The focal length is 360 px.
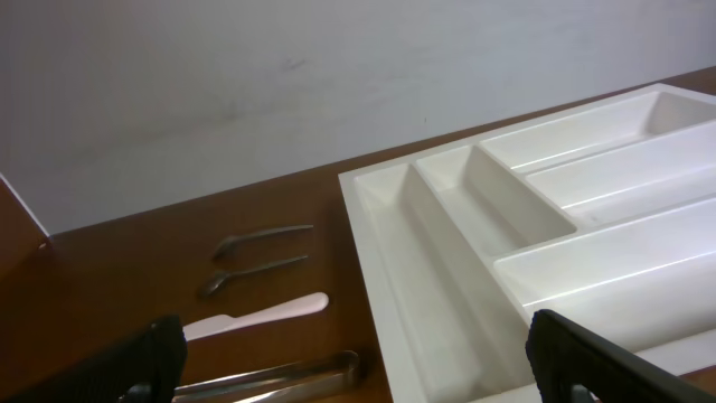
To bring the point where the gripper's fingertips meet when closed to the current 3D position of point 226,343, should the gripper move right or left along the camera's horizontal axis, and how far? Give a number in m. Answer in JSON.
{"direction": "left", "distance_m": 0.120}

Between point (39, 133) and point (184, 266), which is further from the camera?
point (39, 133)

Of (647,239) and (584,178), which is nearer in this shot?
(647,239)

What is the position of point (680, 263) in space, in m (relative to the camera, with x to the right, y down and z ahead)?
(0.256, 0.049, 0.287)

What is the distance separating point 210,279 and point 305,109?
0.29 m

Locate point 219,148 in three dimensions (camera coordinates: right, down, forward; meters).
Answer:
(-0.227, -0.088, 0.588)

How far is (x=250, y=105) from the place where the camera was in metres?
0.56

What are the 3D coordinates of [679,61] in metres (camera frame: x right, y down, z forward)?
(0.525, -0.232, 0.591)

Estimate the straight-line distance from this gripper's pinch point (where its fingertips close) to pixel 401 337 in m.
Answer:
0.13

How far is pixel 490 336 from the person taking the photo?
0.884 feet

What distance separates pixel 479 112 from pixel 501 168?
254 mm

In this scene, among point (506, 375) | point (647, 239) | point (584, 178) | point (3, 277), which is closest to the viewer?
point (506, 375)

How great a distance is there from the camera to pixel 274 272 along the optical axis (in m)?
0.40

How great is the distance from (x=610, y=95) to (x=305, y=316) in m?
0.61

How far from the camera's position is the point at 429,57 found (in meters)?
0.55

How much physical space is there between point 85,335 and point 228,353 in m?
0.19

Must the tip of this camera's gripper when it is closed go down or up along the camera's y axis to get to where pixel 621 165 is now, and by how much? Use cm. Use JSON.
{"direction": "up", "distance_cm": 7.1}

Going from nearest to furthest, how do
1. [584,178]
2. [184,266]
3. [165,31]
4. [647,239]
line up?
[647,239], [584,178], [184,266], [165,31]

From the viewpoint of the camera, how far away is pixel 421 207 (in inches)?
16.21

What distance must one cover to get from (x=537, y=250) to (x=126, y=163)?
61.0 centimetres

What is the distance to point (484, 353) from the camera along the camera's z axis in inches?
10.48

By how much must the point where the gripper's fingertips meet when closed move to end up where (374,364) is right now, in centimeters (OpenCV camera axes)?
(1.2, 8.9, 17.9)

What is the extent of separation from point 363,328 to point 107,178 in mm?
530

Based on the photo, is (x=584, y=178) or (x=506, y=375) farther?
(x=584, y=178)

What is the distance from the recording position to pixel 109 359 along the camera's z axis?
0.07m

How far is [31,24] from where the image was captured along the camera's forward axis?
48.2 cm

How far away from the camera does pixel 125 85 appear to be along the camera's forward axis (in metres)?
0.53
